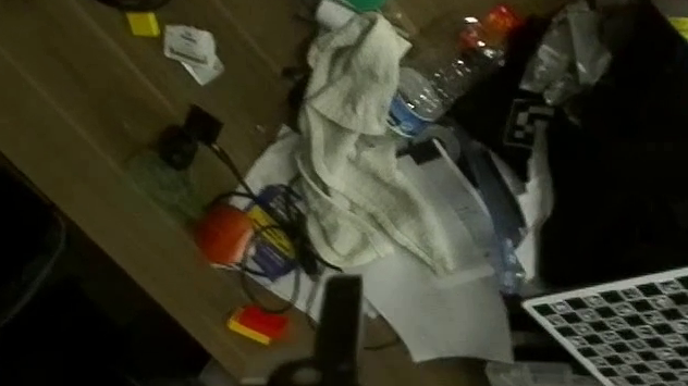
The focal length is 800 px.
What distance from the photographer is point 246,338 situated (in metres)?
1.234

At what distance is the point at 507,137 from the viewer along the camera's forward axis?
32.47 inches

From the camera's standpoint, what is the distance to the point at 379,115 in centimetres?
81.4

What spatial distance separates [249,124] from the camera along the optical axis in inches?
39.11

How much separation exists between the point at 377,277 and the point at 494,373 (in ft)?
0.631

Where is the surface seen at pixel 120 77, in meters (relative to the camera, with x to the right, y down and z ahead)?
(-0.281, -0.145, 1.028)

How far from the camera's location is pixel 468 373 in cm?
109.3

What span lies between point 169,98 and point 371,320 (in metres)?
0.400

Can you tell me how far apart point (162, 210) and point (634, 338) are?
0.664 meters

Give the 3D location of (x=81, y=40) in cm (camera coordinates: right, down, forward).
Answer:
(-32.6, -18.9, 101.9)

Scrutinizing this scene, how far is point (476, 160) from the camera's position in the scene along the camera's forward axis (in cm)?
85.2

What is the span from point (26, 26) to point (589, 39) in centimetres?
70.1

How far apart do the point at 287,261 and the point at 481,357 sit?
298 mm

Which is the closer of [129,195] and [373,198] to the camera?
[373,198]

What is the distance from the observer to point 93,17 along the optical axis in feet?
3.241

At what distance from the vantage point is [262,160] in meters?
1.011

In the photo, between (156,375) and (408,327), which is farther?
(156,375)

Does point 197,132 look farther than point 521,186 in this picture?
Yes

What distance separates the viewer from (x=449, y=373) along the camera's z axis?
3.630 ft

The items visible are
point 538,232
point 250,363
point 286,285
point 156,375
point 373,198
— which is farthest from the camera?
point 156,375

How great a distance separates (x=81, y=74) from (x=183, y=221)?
9.36 inches

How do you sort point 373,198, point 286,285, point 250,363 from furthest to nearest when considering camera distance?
point 250,363 > point 286,285 > point 373,198

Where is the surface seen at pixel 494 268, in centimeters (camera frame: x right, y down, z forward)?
(16.9, 8.4, 88.2)
